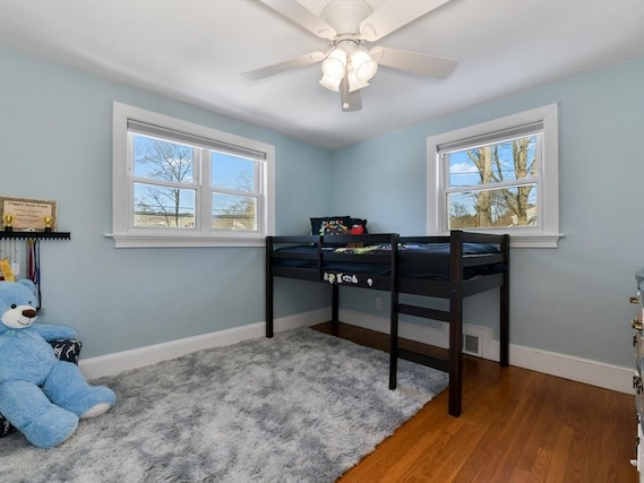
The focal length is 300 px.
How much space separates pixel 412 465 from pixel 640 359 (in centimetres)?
96

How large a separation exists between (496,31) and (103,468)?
9.00 feet

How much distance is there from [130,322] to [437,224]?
2.59m

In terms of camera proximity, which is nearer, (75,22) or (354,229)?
(75,22)

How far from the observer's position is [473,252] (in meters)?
1.89

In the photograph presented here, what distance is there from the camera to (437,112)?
2.55 meters

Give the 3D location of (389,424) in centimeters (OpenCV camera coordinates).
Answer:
(35, 93, 150)

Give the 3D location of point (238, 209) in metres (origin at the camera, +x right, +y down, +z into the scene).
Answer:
(-0.80, -0.31, 2.85)

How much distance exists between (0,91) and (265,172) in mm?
1785

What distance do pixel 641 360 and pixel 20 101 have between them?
324 centimetres

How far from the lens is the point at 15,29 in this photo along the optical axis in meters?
1.61

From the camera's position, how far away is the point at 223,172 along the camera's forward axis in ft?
8.99

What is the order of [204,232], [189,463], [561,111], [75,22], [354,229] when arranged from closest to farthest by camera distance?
[189,463] < [75,22] < [561,111] < [204,232] < [354,229]

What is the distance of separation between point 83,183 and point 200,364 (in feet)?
4.89

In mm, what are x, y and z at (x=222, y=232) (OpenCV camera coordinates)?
(-907, -83, 2710)

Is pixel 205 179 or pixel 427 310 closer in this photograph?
pixel 427 310

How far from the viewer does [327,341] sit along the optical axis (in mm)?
2748

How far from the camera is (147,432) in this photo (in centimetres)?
144

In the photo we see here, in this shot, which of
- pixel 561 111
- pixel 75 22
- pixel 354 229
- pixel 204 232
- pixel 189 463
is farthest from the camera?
pixel 354 229

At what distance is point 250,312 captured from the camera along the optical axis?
2.84m

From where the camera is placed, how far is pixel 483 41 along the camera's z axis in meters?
1.62

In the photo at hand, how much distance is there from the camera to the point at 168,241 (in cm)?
234

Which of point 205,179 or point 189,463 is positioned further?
point 205,179
